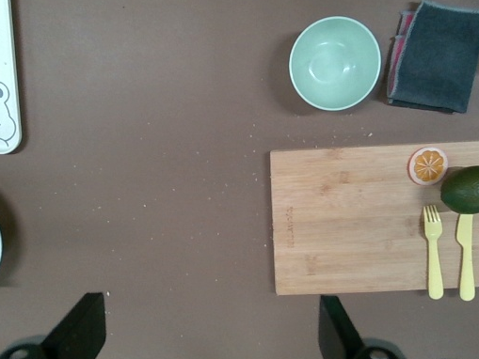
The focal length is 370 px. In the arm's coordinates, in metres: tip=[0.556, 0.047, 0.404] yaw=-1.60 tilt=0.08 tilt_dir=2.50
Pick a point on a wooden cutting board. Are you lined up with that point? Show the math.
Wooden cutting board: pixel (348, 203)
Where the gripper would land: (242, 161)
Gap right in the image ≈ 0.161 m
Gap up in the image ≈ -0.063 m
Image right, in the arm's axes = (cos(yaw), sin(yaw)) = (cos(-1.60), sin(-1.60)) = (-0.029, -1.000)
Image up, in the arm's axes = (-sin(yaw), cos(yaw)) = (1.000, -0.029)
Move = gap right × image right + gap up × image up = 0.161 × (-0.029, -1.000) + (-0.063) × (1.000, -0.029) = (-0.068, -0.159) m
Target = tip + move = (0.556, 0.047) + (-0.068, -0.159) = (0.488, -0.112) m
Distance to move = √((-0.068)² + (-0.159)²) = 0.173 m
Lined up (within 0.02 m)? 0.173 ≥ 0.02, so no
